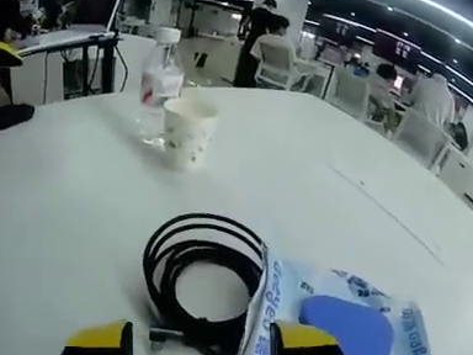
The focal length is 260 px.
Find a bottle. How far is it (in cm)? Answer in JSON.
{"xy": [163, 70], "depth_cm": 31.2}
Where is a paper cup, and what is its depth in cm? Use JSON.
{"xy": [190, 118], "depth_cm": 29.1}
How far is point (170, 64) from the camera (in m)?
0.313
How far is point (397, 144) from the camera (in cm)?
163.9
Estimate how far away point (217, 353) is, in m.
0.170
